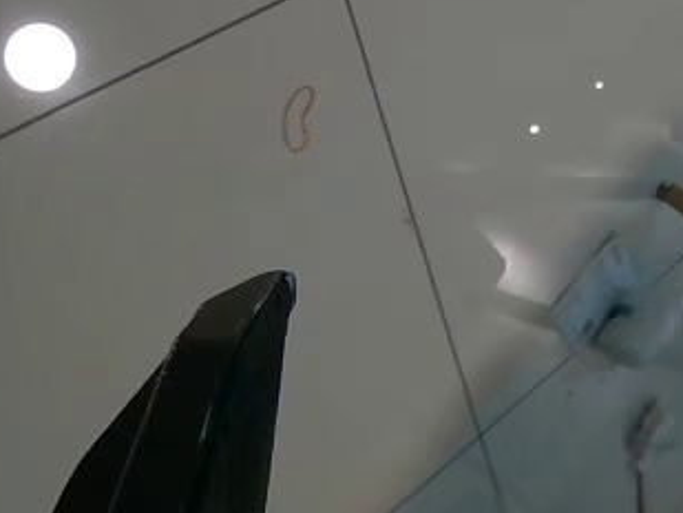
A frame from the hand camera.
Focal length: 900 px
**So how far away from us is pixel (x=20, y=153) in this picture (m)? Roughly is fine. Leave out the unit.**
0.66

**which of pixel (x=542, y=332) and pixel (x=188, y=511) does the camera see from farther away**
pixel (x=542, y=332)

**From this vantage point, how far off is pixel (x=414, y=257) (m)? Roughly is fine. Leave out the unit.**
0.86

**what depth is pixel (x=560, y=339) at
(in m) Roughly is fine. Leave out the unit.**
1.05

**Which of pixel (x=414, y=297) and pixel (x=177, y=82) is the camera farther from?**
pixel (x=414, y=297)

